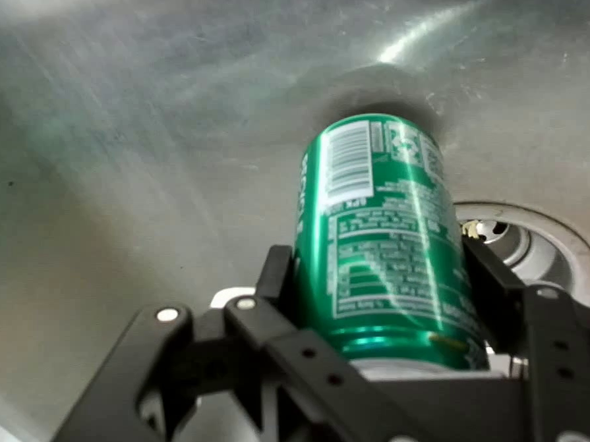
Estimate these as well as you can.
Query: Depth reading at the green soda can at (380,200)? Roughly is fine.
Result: about 147 mm
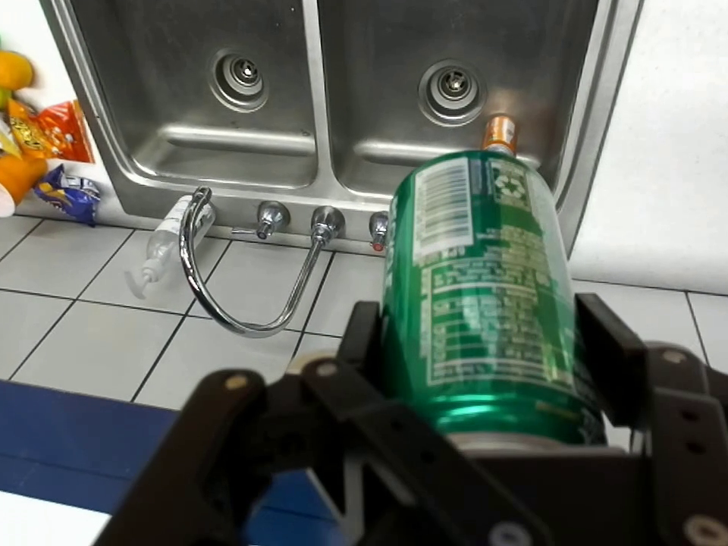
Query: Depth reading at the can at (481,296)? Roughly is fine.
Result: about 135 mm
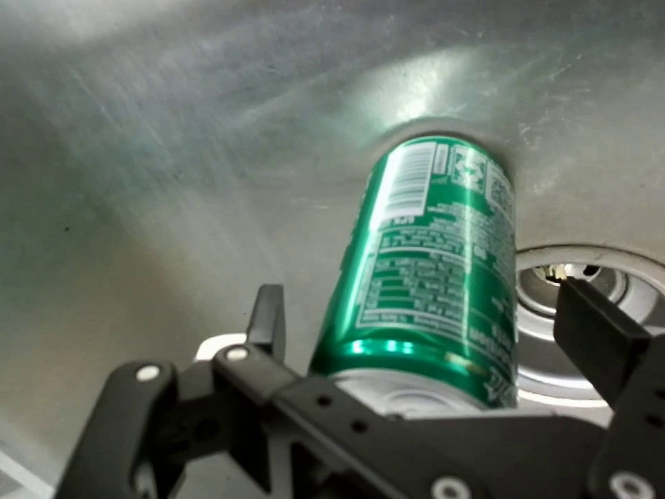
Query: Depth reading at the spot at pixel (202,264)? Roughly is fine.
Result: about 237 mm
